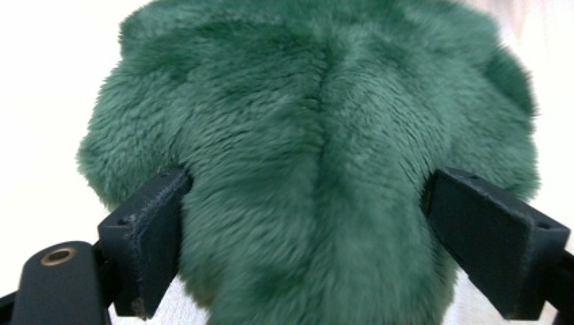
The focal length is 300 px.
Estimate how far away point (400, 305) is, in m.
0.071
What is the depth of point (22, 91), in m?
0.169
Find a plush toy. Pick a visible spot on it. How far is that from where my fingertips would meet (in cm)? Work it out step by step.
Where the fingertips would meet: pixel (312, 182), depth ≈ 11.4 cm
Plush toy: pixel (318, 122), depth ≈ 8.5 cm
Ahead = object depth - fingertip depth = 8.5 - 11.4 = -2.9 cm
Right of the fingertips ≈ 0.0 cm
Down from the fingertips ≈ -1.9 cm
Straight-line distance = √(ahead² + right² + down²) = √((-2.9)² + 0.0² + (-1.9)²) = 3.5 cm
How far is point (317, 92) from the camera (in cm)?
8.9
